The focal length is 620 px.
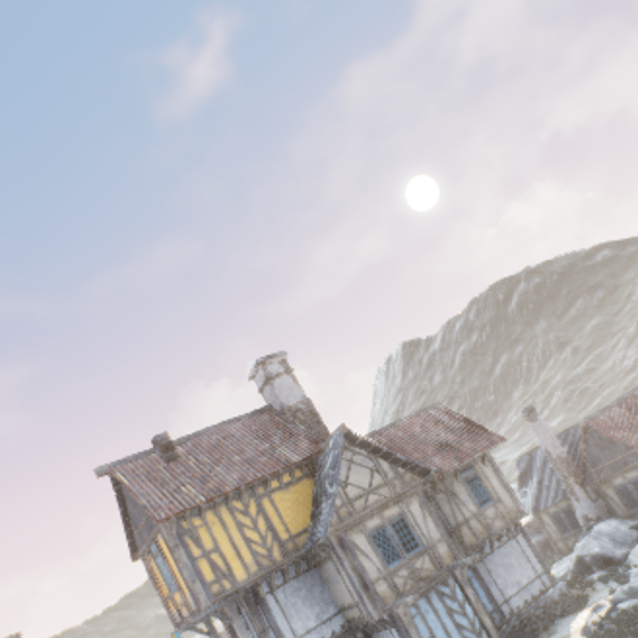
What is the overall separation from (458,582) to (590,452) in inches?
520

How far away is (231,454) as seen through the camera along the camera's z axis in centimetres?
2236

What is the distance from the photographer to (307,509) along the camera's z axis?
2141cm

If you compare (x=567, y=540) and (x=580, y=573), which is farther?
(x=567, y=540)

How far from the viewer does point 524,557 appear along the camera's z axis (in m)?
23.2

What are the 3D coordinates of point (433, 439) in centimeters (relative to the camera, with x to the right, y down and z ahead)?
(480, 523, 2514)

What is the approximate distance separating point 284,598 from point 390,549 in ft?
13.0

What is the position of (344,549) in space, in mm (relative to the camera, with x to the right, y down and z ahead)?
(826, 7637, 19167)

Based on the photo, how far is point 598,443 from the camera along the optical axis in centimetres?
2880

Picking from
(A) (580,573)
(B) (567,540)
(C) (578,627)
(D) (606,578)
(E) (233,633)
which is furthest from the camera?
(B) (567,540)

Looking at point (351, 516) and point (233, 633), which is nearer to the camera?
point (351, 516)

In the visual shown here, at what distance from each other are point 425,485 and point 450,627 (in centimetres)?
491

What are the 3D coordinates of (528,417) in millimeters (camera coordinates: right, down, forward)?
(11028, 5450, 31501)

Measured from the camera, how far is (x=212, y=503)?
20.1 m

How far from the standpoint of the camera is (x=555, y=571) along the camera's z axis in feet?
94.6

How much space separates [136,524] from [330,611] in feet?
24.9

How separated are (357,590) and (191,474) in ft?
23.0

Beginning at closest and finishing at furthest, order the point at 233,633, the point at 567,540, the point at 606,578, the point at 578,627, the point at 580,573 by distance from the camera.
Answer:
the point at 578,627, the point at 233,633, the point at 606,578, the point at 580,573, the point at 567,540

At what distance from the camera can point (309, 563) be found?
20677 mm

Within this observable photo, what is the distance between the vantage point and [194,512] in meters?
19.7

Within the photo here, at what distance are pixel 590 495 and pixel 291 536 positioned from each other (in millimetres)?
17183

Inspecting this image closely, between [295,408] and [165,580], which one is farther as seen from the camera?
[295,408]

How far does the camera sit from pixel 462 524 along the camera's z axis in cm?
2243
